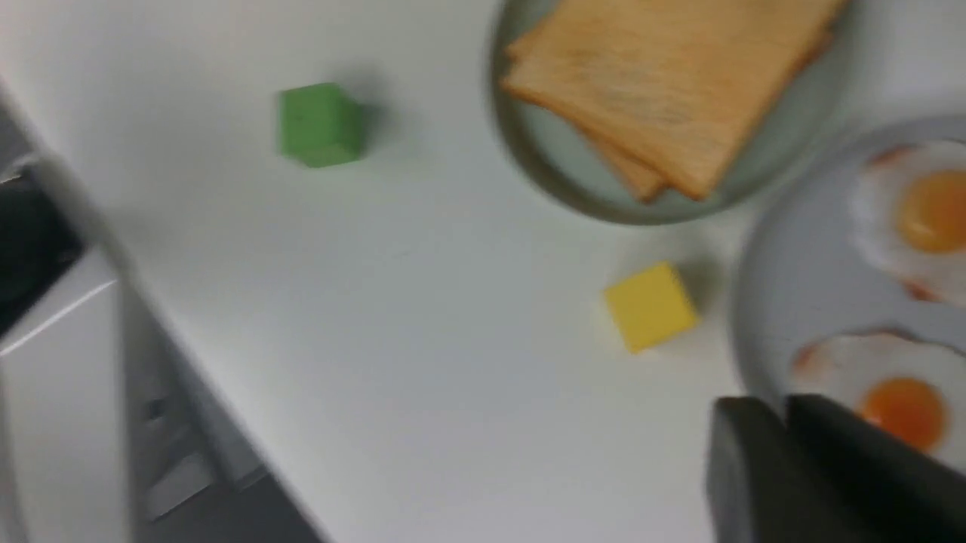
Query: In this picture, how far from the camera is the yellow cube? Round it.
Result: About 32cm.
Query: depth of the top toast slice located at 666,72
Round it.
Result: About 33cm.
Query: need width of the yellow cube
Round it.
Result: About 3cm.
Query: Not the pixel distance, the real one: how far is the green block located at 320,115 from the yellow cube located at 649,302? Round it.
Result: About 20cm.
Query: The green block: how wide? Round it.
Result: About 5cm.
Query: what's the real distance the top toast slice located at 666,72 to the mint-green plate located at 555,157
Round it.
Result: About 8cm.
